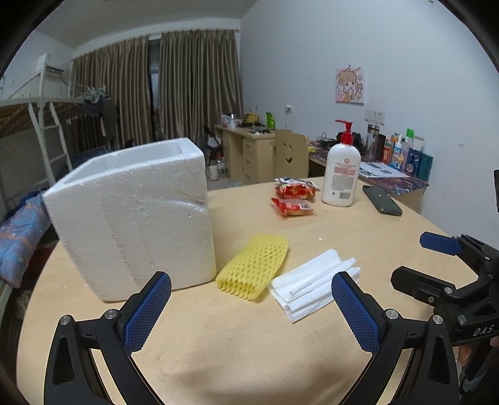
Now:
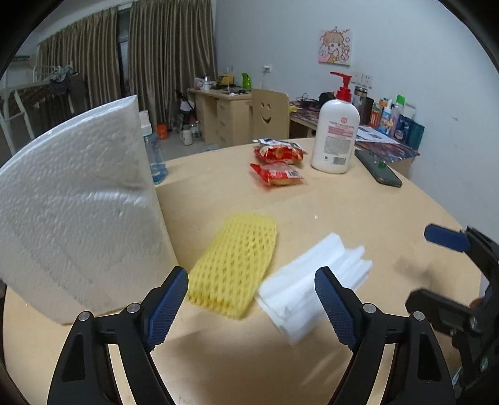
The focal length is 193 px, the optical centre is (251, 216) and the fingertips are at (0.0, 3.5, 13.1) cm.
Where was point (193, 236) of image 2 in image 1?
[225, 247]
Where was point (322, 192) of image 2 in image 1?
[329, 221]
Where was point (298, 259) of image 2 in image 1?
[303, 265]
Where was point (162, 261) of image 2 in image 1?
[207, 255]
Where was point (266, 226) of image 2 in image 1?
[280, 241]
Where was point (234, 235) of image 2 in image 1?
[256, 246]
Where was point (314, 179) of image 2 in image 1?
[323, 211]
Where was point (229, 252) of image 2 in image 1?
[252, 256]
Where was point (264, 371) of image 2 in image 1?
[270, 339]
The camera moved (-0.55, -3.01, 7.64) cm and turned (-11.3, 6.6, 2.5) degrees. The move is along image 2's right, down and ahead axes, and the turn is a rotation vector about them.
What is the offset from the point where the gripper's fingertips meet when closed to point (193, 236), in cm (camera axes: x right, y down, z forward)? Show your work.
Same point in image 1: (225, 247)
Lens distortion: small
Without the rotation = (225, 247) rotated by (11.3, -6.6, -2.5) degrees = (203, 211)
Parallax in y = 211 − 236 = -25 px
Pixels from centre = 211 − 216 = -5 px
Depth = (focal length × move down − pixels from centre × move ahead) / parallax = (193 × (-3.01) − (-5) × 7.64) / (-25) = (-580.93 − (-38.2)) / (-25) = -542.73 / (-25) = 21.7 cm
Right of the camera ≈ -6.8 cm
Down from the camera ≈ 2.4 cm
Offset = (right, down, depth) − fingertips = (-6.8, 2.4, 21.7) − (0.0, 3.5, 13.1) = (-6.8, -1.1, 8.6) cm
Would the fingertips close on that exact spot? no
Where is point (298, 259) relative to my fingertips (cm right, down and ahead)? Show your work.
Same point in image 1: (303, 265)
Lens distortion: small
Without the rotation = (303, 265) rotated by (11.3, -6.6, -2.5) degrees = (280, 224)
Parallax in y = 224 − 259 = -35 px
Pixels from centre = 224 − 216 = 8 px
Depth = (focal length × move down − pixels from centre × move ahead) / parallax = (193 × (-3.01) − 8 × 7.64) / (-35) = (-580.93 − 61.12) / (-35) = -642.05 / (-35) = 18.3 cm
Right of the camera ≈ 4.7 cm
Down from the camera ≈ 4.2 cm
Offset = (right, down, depth) − fingertips = (4.7, 4.2, 18.3) − (0.0, 3.5, 13.1) = (4.7, 0.7, 5.2) cm
Would the fingertips close on that exact spot? no
